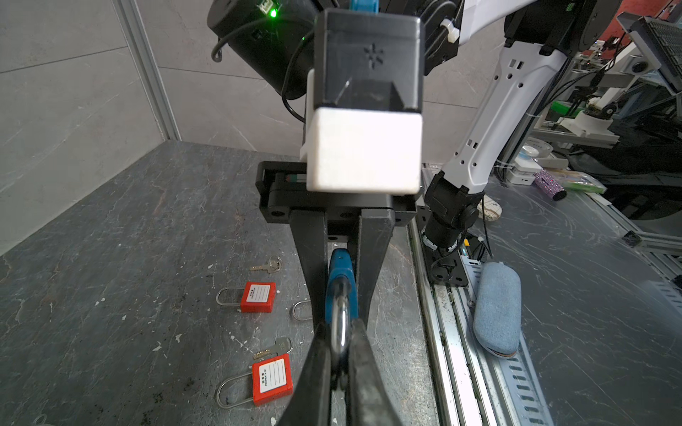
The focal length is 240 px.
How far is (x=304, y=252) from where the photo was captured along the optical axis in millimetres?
129

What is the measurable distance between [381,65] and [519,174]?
80.9 cm

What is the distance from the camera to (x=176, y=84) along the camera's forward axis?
684 millimetres

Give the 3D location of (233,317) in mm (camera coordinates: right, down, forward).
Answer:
(-161, 162, 358)

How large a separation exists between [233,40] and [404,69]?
4.70 inches

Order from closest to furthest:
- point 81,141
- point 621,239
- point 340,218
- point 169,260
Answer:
point 340,218 → point 169,260 → point 81,141 → point 621,239

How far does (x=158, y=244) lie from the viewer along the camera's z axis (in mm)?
443

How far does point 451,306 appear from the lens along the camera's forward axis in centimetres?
40.4

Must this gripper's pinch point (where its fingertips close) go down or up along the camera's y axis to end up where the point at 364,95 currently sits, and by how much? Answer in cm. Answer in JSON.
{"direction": "up", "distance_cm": 7.7}

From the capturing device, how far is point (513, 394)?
1.033 feet

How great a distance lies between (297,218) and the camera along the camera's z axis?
0.130 meters

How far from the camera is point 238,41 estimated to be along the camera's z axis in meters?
0.136

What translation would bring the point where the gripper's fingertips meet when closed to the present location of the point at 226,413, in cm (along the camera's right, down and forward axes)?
(-13.2, 18.0, 18.4)

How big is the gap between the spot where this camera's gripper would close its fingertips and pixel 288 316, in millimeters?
305

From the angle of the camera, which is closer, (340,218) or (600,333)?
(340,218)

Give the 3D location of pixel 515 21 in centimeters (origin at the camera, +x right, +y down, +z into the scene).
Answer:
(22.4, -21.5, 30.5)

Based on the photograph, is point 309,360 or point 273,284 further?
point 273,284

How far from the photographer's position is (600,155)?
3.858 feet

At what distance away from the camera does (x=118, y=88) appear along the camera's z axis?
0.587 m

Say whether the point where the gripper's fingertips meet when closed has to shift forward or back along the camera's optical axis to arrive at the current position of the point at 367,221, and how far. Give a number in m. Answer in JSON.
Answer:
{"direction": "forward", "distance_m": 0.036}

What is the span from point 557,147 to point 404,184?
1306 mm

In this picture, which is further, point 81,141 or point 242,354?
point 81,141

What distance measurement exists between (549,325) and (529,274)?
9.4cm

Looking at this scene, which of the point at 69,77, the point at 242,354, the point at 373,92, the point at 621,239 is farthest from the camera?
the point at 621,239

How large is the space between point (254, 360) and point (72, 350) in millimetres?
232

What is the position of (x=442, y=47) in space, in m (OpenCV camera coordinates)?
(0.080, -0.114, 0.188)

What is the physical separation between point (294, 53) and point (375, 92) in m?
0.106
